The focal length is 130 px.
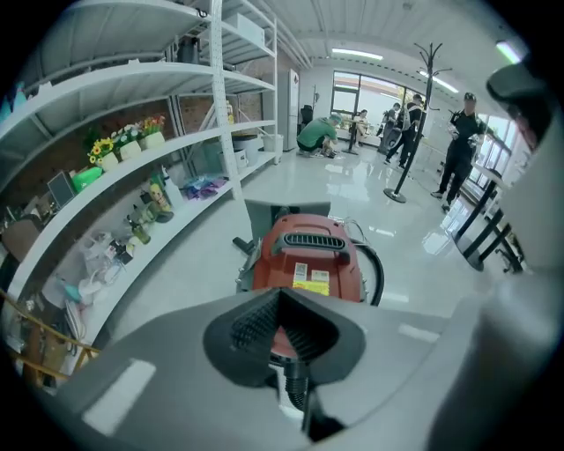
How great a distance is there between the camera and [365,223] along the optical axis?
93.0cm

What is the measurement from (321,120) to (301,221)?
225.8 cm

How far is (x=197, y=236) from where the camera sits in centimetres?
81.8

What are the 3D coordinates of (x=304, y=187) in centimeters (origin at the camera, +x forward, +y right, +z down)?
(132.0, 22.2, -40.8)

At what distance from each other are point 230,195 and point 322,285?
1.195m

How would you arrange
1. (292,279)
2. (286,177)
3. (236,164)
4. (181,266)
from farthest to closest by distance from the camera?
(286,177) > (236,164) > (181,266) > (292,279)

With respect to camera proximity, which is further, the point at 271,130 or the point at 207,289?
the point at 271,130

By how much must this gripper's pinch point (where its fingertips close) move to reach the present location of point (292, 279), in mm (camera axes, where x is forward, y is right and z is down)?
(98, 7, 32)

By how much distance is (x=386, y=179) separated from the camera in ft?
5.390

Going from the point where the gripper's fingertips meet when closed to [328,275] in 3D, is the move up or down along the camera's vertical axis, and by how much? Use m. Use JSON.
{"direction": "down", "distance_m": 0.028}

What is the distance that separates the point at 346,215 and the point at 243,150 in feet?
3.327

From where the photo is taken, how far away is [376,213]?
1018 mm

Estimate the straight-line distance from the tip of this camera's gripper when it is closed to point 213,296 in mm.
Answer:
629

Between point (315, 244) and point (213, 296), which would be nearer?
point (315, 244)

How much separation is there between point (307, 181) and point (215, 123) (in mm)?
1056

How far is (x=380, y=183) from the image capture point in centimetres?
149.7

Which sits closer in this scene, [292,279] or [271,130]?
[292,279]

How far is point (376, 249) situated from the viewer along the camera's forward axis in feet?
2.456

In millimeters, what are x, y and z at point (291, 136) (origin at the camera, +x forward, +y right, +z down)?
(2248, 162, -1735)

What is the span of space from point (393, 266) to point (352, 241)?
0.299 metres

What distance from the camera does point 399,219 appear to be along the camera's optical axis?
0.965 m

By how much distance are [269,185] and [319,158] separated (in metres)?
1.304

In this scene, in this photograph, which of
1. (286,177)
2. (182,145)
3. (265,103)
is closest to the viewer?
(182,145)

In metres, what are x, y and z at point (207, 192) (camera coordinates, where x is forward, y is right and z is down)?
(0.842, -0.523, -0.241)

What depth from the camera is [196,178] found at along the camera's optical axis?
86.2 cm

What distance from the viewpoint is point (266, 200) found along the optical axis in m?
1.130

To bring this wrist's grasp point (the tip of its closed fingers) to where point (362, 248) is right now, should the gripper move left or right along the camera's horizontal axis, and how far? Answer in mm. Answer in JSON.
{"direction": "right", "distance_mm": 484}
